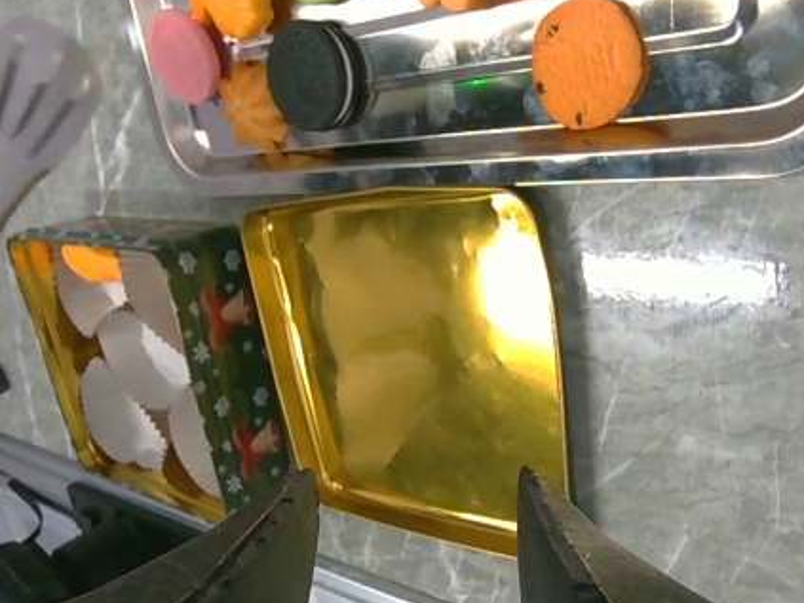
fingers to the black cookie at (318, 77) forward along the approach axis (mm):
228
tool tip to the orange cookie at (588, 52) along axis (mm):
173
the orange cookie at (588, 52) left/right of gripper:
right
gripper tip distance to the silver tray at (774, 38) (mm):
185
